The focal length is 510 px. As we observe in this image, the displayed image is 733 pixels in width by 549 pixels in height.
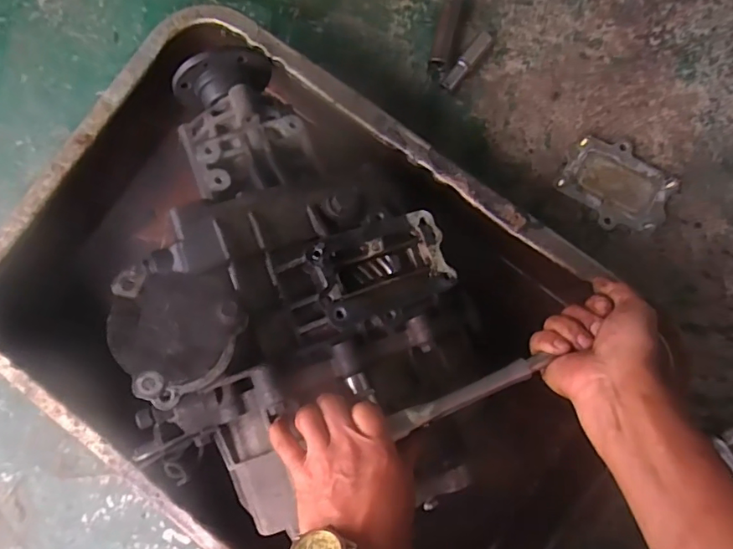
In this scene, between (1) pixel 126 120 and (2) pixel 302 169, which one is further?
(1) pixel 126 120

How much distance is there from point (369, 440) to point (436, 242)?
185mm

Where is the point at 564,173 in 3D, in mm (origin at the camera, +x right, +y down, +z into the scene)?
(223, -114, 582)

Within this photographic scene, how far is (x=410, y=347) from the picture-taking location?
43.8cm

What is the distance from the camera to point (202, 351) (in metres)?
0.35

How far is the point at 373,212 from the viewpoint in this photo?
45.0 centimetres

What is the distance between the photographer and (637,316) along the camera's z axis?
0.38 metres

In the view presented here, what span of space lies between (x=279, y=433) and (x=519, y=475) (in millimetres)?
312

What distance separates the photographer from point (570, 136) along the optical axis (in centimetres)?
58.4

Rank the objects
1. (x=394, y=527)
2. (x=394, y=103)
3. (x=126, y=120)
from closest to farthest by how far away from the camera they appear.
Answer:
1. (x=394, y=527)
2. (x=126, y=120)
3. (x=394, y=103)

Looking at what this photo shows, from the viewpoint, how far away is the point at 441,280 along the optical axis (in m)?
0.45

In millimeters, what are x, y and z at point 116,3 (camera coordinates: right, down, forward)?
(-311, -338, 641)

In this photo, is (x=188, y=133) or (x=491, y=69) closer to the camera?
(x=188, y=133)

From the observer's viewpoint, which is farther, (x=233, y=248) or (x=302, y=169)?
(x=302, y=169)

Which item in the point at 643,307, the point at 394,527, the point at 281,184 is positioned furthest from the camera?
the point at 281,184

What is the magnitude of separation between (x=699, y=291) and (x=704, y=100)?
8.41 inches

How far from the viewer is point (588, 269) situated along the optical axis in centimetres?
47.7

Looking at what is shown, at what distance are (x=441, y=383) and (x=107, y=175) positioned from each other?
1.417ft

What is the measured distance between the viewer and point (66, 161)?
20.65 inches

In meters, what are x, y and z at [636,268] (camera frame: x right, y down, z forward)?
(0.305, -0.007, 0.583)

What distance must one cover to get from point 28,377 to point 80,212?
0.18 meters

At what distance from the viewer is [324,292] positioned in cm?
41.9

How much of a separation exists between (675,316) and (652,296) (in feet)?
0.11
